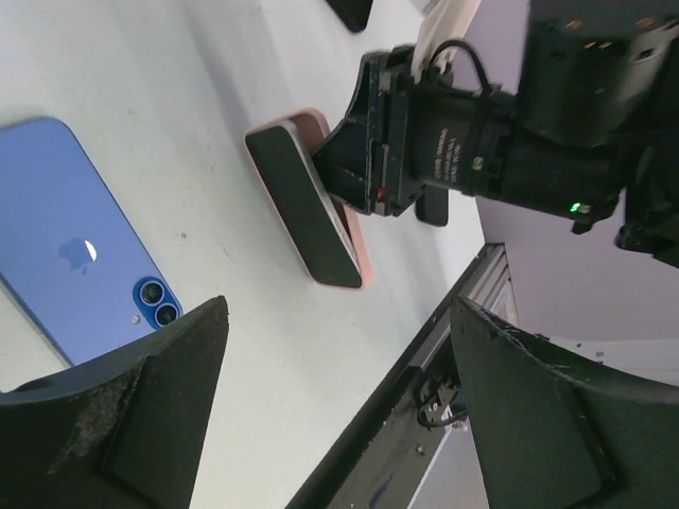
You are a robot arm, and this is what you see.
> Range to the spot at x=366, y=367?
approximately 45.2 cm
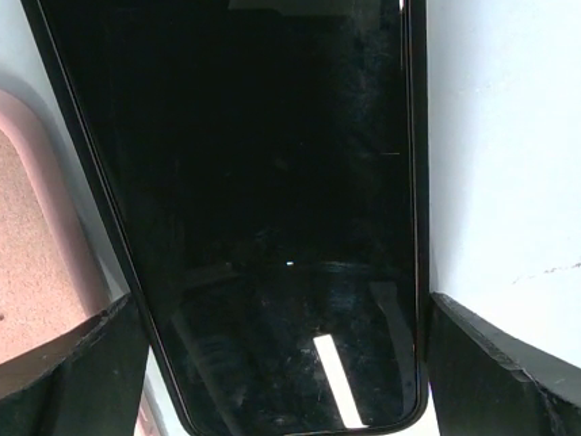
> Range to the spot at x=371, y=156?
approximately 12.0 cm
